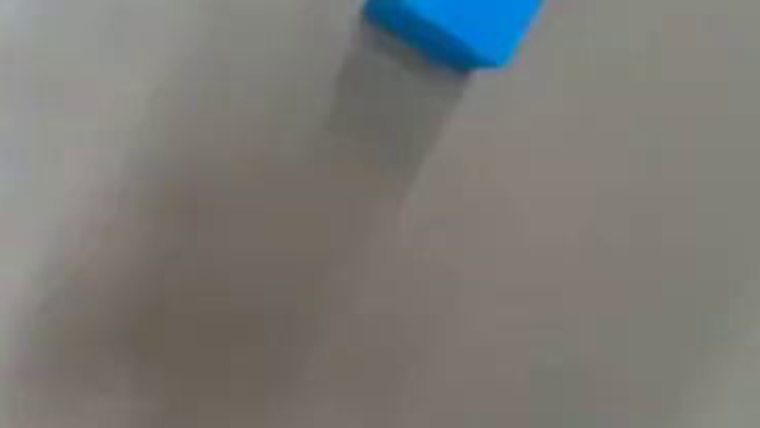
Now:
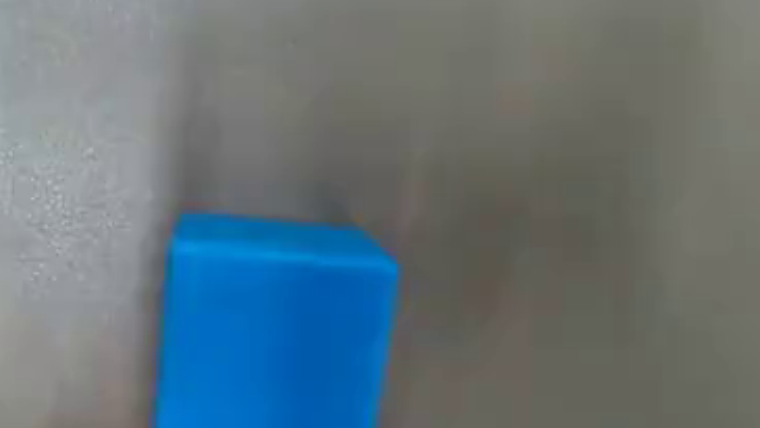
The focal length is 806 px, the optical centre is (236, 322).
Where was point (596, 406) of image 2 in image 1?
[593, 143]
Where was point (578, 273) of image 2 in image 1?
[615, 53]
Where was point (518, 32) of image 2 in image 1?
out of view
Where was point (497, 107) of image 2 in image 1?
out of view
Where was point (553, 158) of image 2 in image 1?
out of view
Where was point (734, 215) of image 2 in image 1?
[703, 56]
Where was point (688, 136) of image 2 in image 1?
out of view
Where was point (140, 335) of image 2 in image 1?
out of view
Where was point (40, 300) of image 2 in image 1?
out of view
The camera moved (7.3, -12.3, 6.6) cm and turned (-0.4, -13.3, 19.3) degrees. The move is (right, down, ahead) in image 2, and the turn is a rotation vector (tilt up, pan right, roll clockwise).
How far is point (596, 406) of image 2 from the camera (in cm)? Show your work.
In image 1: (593, 143)
Lens distortion: small
With the camera's turn undone = (593, 143) rotated by (0.4, 13.3, -19.3) degrees = (747, -44)
Parallax in y = -44 - 406 = -450 px
Pixels from centre = -44 - 322 = -366 px
Depth = (focal length * move down - pixels from centre * move ahead) / parallax = (806 * (-12.3) - (-366) * 6.6) / (-450) = (-9913.8 - (-2415.6)) / (-450) = -7498.2 / (-450) = 16.7 cm
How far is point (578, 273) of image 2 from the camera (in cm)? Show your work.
In image 1: (615, 53)
Lens distortion: small
With the camera's turn undone = (615, 53) rotated by (0.4, 13.3, -19.3) degrees = (738, -150)
Parallax in y = -150 - 273 = -423 px
Pixels from centre = -150 - 322 = -472 px
Depth = (focal length * move down - pixels from centre * move ahead) / parallax = (806 * (-12.3) - (-472) * 6.6) / (-423) = (-9913.8 - (-3115.2)) / (-423) = -6798.6 / (-423) = 16.1 cm
